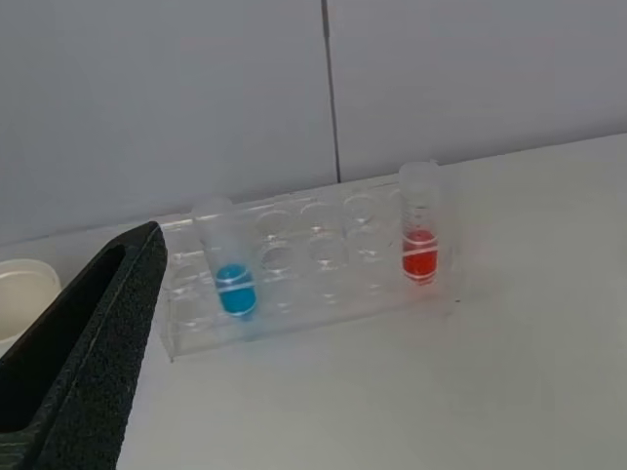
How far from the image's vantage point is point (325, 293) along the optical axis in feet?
1.76

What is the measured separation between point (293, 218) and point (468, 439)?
26.2 centimetres

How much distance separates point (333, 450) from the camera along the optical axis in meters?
0.45

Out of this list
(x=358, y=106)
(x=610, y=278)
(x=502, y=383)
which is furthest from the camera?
(x=358, y=106)

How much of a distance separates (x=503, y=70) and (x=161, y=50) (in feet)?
1.02

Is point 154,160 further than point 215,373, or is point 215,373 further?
point 154,160

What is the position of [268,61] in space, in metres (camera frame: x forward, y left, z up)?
(0.545, 0.037, 0.147)

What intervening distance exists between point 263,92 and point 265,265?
0.502 feet

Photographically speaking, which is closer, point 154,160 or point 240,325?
point 240,325

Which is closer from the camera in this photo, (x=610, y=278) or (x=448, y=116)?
(x=610, y=278)

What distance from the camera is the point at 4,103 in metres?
0.53

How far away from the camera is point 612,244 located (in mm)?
556

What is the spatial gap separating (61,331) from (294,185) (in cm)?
55.4

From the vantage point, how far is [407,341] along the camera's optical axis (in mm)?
506

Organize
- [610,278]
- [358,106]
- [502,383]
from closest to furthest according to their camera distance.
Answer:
[502,383], [610,278], [358,106]

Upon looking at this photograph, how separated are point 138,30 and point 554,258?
0.40m

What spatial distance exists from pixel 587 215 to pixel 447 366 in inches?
8.78

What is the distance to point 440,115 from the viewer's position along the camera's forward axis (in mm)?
614

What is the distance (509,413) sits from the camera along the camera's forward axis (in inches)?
17.71

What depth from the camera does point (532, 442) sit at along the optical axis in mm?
431

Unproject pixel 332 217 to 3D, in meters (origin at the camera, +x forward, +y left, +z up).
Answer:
(0.592, -0.019, 0.016)

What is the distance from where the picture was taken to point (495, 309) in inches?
20.42

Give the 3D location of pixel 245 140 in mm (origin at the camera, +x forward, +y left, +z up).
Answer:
(597, 62, 87)
